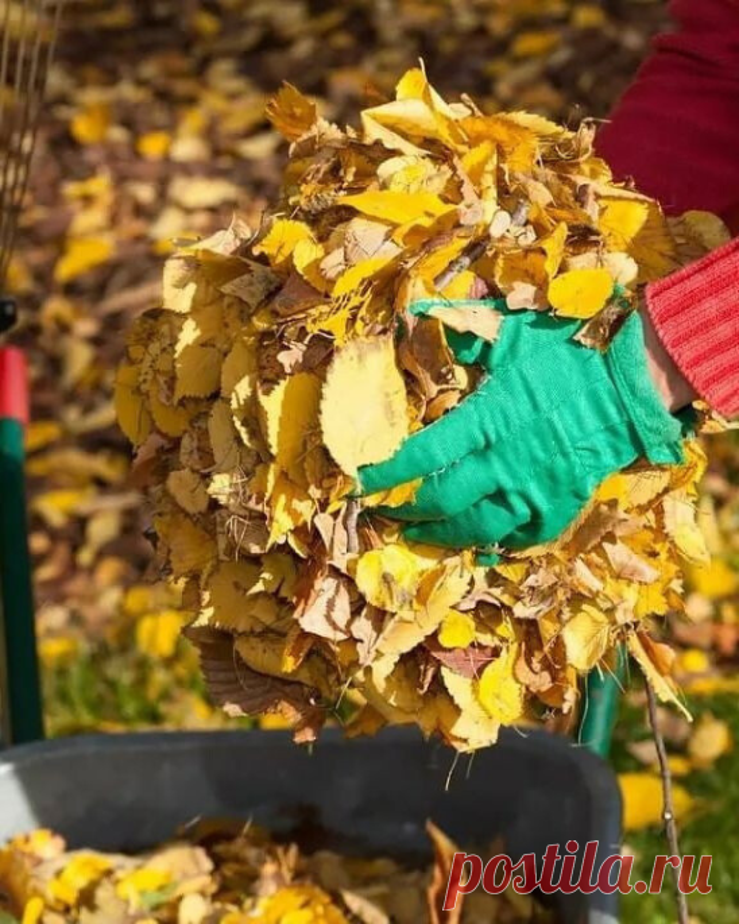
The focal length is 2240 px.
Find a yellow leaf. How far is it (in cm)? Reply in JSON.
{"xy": [364, 403], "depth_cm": 140.5}
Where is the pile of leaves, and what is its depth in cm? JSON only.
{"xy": [371, 377], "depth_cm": 140.7}
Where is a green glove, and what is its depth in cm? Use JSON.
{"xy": [527, 435], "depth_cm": 141.7}
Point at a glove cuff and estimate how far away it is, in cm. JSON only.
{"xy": [643, 395], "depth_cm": 142.6}
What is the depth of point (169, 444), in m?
1.550
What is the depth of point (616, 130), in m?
1.864
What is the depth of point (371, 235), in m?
1.438
